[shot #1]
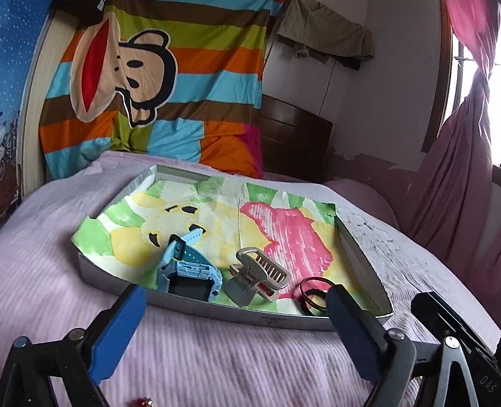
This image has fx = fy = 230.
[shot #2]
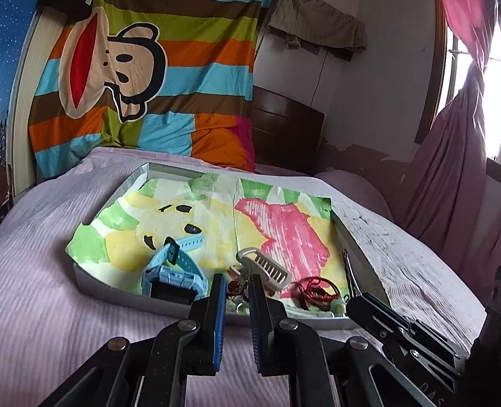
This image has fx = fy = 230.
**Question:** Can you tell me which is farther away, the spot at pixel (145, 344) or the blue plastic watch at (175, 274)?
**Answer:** the blue plastic watch at (175, 274)

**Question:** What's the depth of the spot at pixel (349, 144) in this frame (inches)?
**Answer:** 57.3 inches

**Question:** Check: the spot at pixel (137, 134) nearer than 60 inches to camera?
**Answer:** yes

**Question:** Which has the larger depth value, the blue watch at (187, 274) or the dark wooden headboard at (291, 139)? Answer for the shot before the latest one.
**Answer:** the dark wooden headboard

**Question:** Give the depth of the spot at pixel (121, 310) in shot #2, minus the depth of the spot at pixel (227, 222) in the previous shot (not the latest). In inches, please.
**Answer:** -7.2 inches

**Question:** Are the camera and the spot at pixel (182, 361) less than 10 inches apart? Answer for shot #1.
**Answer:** yes

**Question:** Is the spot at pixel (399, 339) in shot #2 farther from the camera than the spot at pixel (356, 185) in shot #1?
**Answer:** no

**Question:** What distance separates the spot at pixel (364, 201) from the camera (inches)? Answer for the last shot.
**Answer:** 41.1 inches

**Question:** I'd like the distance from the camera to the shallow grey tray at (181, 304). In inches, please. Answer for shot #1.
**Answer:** 6.5 inches

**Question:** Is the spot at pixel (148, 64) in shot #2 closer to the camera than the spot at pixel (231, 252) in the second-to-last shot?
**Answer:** no

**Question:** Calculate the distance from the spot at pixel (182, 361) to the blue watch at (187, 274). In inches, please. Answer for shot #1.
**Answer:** 2.7 inches

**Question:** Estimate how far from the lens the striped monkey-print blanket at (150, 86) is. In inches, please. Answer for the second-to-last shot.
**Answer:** 43.8 inches

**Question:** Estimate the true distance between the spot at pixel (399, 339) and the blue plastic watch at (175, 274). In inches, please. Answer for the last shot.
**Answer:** 6.8 inches

